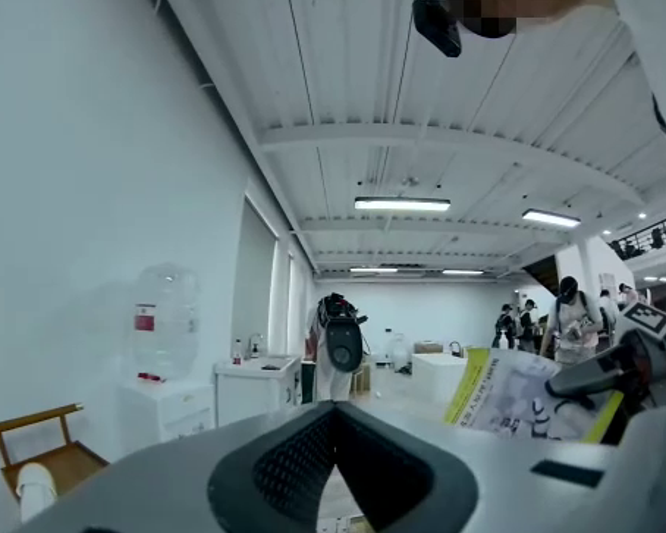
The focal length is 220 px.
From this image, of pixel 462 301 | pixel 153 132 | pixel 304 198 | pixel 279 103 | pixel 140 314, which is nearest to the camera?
pixel 140 314

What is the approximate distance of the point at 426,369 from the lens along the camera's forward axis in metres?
3.40

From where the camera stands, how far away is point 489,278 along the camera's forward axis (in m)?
4.84

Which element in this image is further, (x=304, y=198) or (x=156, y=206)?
(x=304, y=198)

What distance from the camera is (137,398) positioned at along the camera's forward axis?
1.830ft

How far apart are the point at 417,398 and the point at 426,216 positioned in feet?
10.13

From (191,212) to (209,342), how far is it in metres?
0.92

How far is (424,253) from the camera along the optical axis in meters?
4.82

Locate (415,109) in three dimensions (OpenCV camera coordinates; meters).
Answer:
(0.748, -1.449, 1.758)

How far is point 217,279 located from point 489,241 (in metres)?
4.94

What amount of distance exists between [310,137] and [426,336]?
4513 mm

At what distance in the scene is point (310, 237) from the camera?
14.698ft

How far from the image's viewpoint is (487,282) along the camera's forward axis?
481.0cm

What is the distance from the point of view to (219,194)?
1.67 m

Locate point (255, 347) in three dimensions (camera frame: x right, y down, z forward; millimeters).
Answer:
(-790, 817, 2090)

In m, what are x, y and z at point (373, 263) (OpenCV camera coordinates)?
(0.902, -0.072, 4.906)

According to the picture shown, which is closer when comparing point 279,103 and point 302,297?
point 279,103

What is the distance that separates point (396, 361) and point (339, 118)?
182.12 inches

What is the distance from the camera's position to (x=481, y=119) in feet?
5.65

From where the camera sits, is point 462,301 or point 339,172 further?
point 462,301

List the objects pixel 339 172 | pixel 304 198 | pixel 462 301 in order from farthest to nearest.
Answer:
pixel 462 301, pixel 304 198, pixel 339 172

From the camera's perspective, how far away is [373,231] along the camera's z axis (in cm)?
392.0

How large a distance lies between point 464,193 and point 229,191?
10.021 ft
